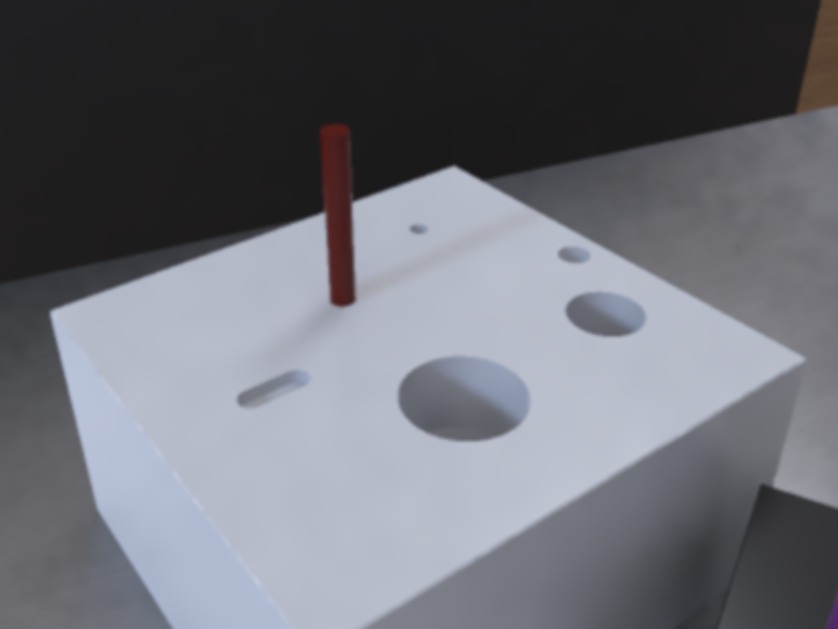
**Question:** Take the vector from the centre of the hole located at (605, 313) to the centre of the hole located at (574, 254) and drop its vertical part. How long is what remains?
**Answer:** 3.0 cm

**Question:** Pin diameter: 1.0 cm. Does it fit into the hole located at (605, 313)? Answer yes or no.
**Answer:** Yes

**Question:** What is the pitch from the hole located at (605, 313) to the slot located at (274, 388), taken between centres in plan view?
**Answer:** 9.0 cm

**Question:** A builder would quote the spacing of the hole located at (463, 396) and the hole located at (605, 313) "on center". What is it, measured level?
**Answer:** 5.2 cm

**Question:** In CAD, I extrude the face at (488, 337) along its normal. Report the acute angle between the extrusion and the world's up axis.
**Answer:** 0°

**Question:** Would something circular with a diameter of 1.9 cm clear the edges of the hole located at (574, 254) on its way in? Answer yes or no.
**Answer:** No

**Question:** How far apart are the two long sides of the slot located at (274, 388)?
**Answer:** 0.7 cm

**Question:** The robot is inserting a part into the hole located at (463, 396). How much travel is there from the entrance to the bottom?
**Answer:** 2.3 cm

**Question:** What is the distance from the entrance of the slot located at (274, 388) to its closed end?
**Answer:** 0.4 cm

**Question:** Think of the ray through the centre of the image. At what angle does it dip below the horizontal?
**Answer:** 35°

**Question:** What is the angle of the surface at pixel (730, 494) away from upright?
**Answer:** 0°

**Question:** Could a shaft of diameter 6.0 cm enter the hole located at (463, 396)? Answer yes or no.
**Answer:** No

